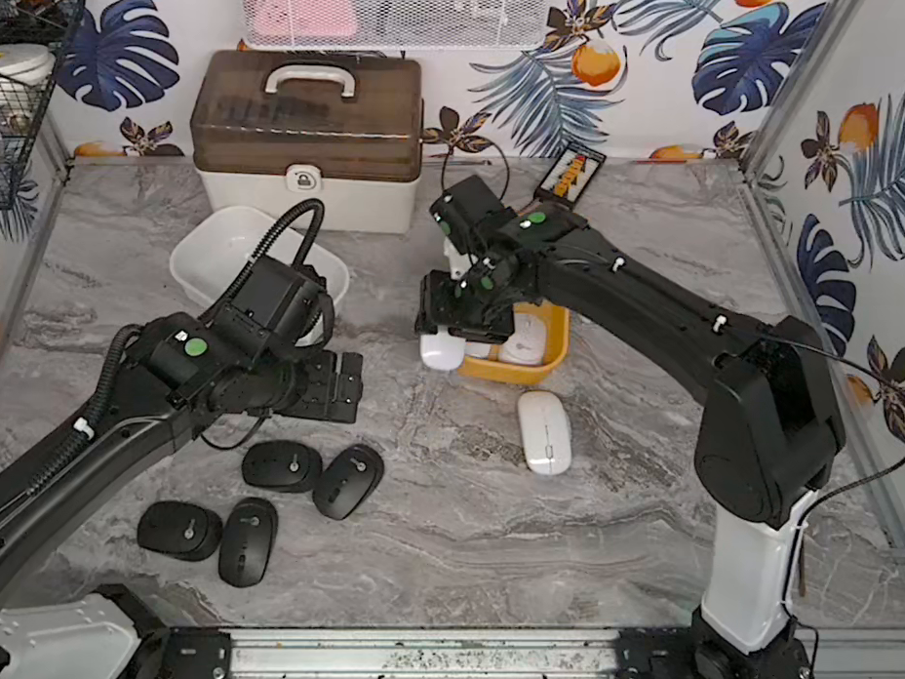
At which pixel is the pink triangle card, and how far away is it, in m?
(310, 2), 0.885 m
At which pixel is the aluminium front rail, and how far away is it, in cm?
(280, 675), 77.2 cm
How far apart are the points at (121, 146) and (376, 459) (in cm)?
71.5
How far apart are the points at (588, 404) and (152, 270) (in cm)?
65.8
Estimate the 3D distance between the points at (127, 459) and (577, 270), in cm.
37.8
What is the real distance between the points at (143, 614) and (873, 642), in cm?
77.5
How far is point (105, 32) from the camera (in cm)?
107.5
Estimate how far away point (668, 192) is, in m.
1.206
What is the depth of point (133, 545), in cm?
84.4
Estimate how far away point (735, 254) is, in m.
1.118
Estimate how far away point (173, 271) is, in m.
1.011
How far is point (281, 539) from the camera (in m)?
0.855
